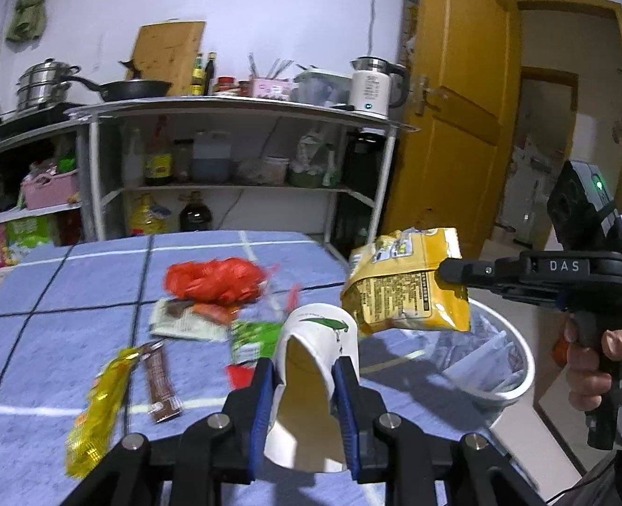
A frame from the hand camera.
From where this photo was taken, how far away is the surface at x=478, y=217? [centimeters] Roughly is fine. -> 144
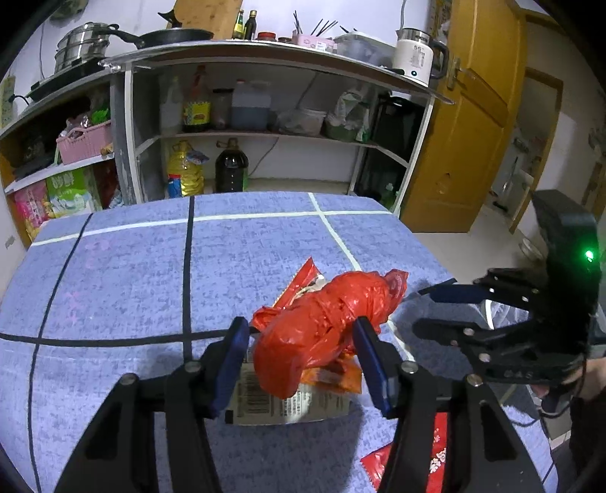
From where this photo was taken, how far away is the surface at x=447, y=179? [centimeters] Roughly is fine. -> 99
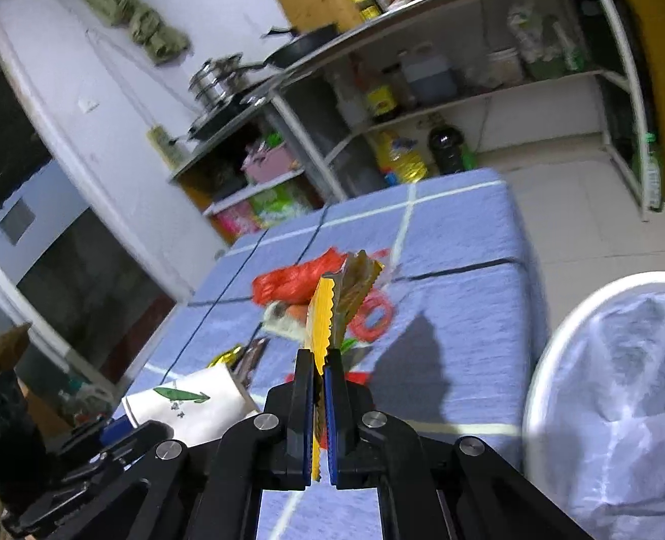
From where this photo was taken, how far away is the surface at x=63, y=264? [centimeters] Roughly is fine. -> 219
